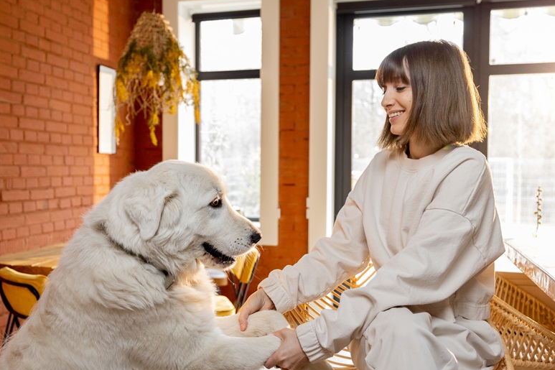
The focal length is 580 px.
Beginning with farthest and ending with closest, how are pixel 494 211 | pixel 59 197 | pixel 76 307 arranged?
pixel 59 197 > pixel 494 211 > pixel 76 307

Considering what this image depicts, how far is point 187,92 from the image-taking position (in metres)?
4.52

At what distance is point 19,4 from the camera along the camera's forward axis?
4064mm

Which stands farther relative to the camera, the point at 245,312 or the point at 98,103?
the point at 98,103

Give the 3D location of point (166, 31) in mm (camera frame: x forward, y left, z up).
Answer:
(4331, 822, 1130)

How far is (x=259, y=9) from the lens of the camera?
568cm

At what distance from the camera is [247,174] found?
5730 mm

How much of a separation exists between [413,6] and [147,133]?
8.99 feet

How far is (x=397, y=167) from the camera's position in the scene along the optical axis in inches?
71.8

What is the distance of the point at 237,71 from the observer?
18.6 feet

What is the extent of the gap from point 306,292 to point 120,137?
13.2 feet

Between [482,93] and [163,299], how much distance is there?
4.53 metres

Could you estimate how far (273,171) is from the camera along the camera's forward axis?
5310 mm

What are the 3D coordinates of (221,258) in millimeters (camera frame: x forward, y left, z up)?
(1641, 159, -208)

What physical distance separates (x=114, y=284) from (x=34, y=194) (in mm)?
3112

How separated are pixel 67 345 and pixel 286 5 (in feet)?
14.5

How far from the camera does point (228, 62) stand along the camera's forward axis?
18.9 feet

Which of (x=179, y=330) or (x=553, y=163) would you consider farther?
(x=553, y=163)

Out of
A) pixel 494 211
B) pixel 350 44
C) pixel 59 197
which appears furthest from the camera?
pixel 350 44

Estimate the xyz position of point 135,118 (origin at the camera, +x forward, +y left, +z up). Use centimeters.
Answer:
(573, 140, 65)

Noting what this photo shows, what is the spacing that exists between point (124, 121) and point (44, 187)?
143cm

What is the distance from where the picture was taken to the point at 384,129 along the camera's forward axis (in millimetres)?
1933
